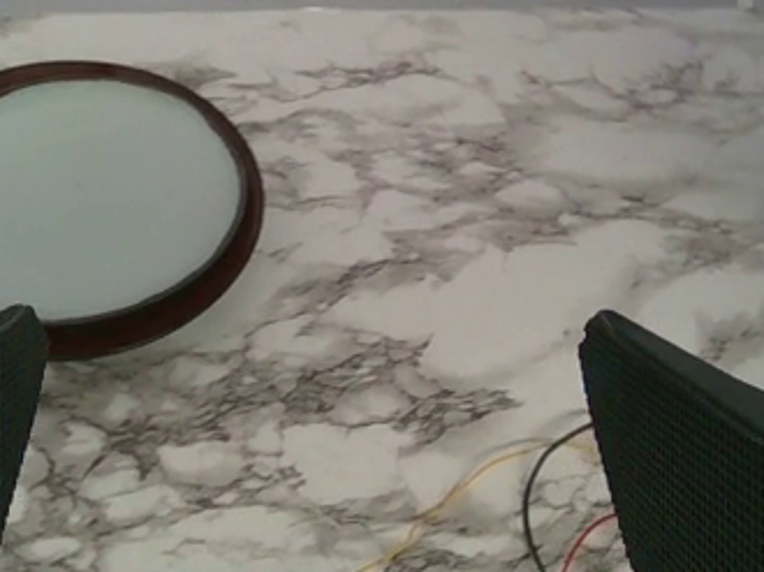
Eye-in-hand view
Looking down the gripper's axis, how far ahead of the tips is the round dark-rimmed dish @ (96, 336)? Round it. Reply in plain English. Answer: Looking down the gripper's axis, the fingertips are behind the round dark-rimmed dish @ (96, 336) by 15 cm.
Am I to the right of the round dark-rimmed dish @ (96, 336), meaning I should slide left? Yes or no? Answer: Yes
